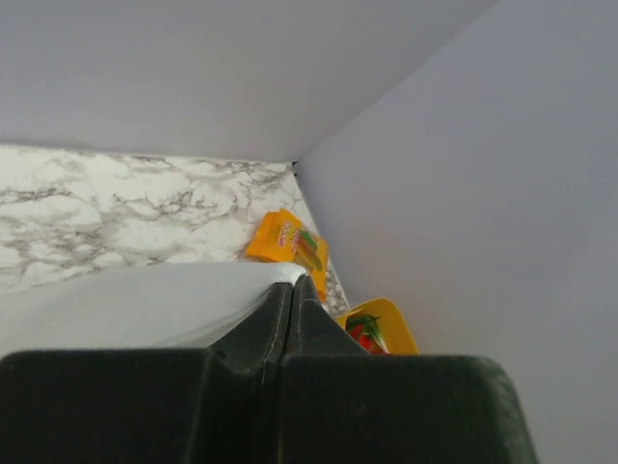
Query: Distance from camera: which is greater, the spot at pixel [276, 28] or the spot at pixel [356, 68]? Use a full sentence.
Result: Looking at the spot at pixel [276, 28] and the spot at pixel [356, 68], the one further back is the spot at pixel [356, 68].
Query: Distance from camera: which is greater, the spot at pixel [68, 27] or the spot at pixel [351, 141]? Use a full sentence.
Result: Looking at the spot at pixel [68, 27] and the spot at pixel [351, 141], the one further back is the spot at pixel [351, 141].
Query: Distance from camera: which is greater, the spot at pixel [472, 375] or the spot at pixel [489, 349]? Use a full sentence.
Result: Looking at the spot at pixel [472, 375] and the spot at pixel [489, 349], the one further back is the spot at pixel [489, 349].
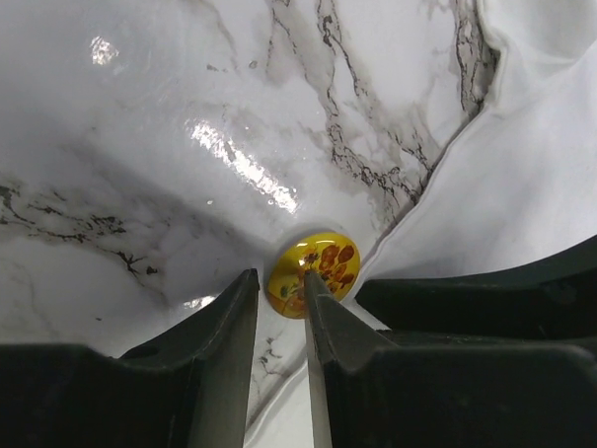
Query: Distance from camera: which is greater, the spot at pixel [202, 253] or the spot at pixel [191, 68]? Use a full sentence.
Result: Looking at the spot at pixel [202, 253] and the spot at pixel [191, 68], the one further back is the spot at pixel [202, 253].
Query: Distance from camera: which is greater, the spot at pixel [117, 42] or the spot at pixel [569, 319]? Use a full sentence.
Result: Looking at the spot at pixel [117, 42] and the spot at pixel [569, 319], the one further back is the spot at pixel [569, 319].
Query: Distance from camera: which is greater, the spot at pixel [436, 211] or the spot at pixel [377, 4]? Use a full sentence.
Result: Looking at the spot at pixel [436, 211] and the spot at pixel [377, 4], the one further back is the spot at pixel [436, 211].
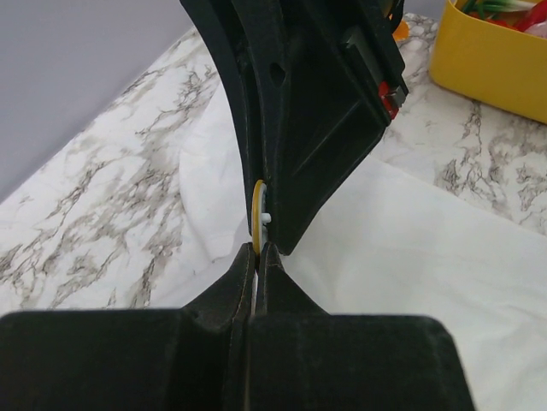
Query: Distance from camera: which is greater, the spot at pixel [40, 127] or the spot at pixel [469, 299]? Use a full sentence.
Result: Looking at the spot at pixel [40, 127] and the spot at pixel [469, 299], the one further back is the spot at pixel [40, 127].
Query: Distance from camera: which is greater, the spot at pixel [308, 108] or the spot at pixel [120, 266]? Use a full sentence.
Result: Looking at the spot at pixel [308, 108] and the spot at pixel [120, 266], the one further back is the spot at pixel [120, 266].
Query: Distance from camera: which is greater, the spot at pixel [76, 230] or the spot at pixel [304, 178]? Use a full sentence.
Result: Looking at the spot at pixel [76, 230] and the spot at pixel [304, 178], the one further back is the spot at pixel [76, 230].
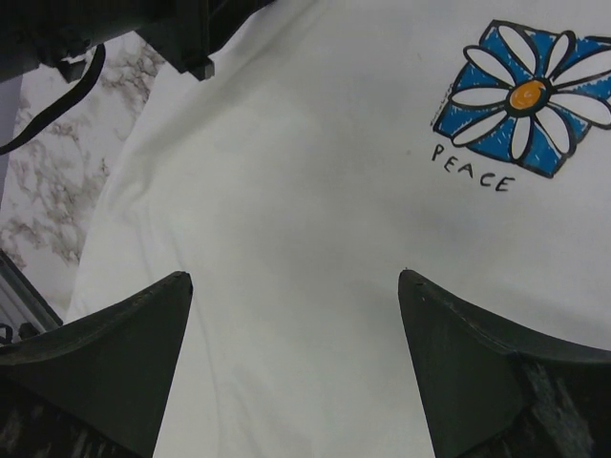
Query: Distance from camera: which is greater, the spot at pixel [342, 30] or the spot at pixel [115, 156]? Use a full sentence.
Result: Looking at the spot at pixel [342, 30] and the spot at pixel [115, 156], the one further back is the spot at pixel [115, 156].
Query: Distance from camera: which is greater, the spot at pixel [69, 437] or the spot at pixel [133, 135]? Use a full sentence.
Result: Looking at the spot at pixel [69, 437] and the spot at pixel [133, 135], the one further back is the spot at pixel [133, 135].
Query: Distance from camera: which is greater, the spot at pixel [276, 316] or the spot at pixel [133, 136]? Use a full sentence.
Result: Looking at the spot at pixel [276, 316] and the spot at pixel [133, 136], the one further back is the spot at pixel [133, 136].
